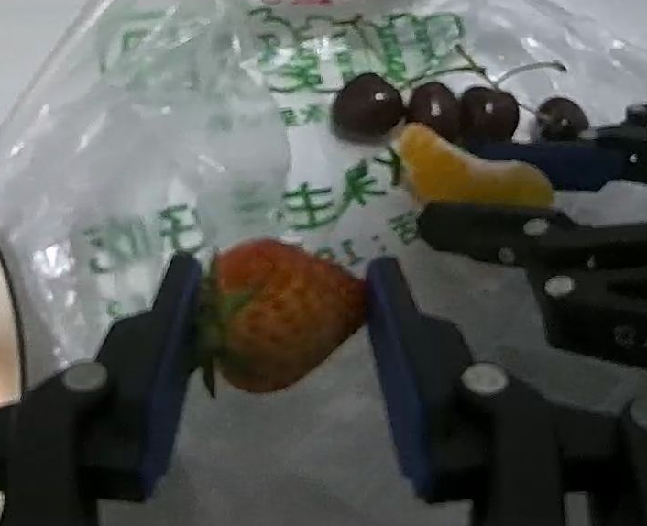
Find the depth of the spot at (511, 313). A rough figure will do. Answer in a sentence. The distance from the camera to the spot at (511, 313) is 19 cm.
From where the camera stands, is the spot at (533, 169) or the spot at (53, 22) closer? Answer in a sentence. Comparing the spot at (533, 169) with the spot at (53, 22), the nearer to the camera is the spot at (533, 169).
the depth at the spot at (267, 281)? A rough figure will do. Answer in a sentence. The camera sees the spot at (267, 281) at a depth of 10 cm.
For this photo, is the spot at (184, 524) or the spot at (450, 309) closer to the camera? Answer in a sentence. Of the spot at (450, 309) and the spot at (184, 524), the one nearer the lens is the spot at (184, 524).
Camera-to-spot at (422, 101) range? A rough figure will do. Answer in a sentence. The z-distance from the camera to the spot at (422, 101) is 21 cm.
